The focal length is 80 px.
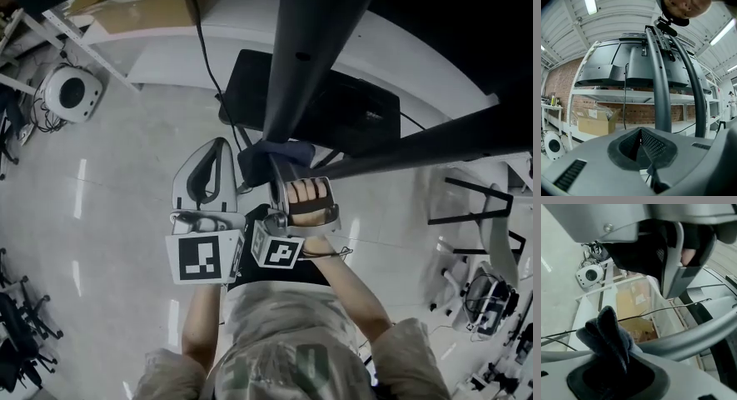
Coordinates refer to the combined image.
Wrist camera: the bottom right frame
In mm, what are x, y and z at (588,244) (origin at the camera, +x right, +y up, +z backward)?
(-1352, 1762, -1770)

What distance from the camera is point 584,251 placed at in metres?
1.56

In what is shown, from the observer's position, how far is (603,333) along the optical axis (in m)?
0.06

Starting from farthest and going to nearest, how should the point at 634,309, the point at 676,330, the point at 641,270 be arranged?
the point at 634,309
the point at 676,330
the point at 641,270

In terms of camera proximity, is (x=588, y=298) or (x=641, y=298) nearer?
(x=641, y=298)

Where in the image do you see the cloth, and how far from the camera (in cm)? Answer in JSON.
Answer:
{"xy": [605, 332], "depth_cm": 6.6}

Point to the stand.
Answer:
[705, 328]

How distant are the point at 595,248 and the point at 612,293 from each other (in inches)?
83.22

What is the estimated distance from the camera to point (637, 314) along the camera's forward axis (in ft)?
1.83

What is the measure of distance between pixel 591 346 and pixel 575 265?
1695 millimetres

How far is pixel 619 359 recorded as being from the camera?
66 millimetres

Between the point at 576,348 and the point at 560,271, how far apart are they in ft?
3.45

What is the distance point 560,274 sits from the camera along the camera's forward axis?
2.324 ft

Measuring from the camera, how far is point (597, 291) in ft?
3.05

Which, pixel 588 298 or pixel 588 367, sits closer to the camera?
pixel 588 367

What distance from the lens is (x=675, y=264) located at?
0.09 m

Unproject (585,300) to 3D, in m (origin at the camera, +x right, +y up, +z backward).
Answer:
(-0.698, 0.042, -0.880)

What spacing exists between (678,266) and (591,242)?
9.404 ft

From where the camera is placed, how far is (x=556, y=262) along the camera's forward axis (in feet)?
2.19
